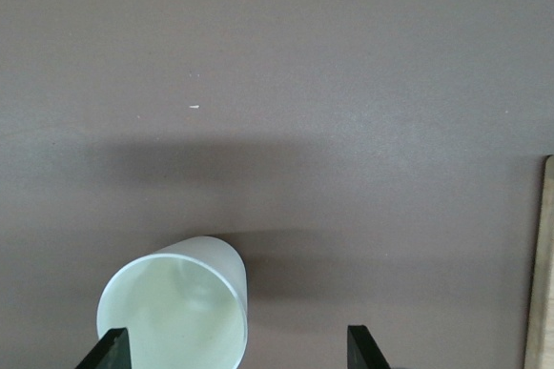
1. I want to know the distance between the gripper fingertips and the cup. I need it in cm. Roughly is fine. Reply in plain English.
About 11 cm straight-line.
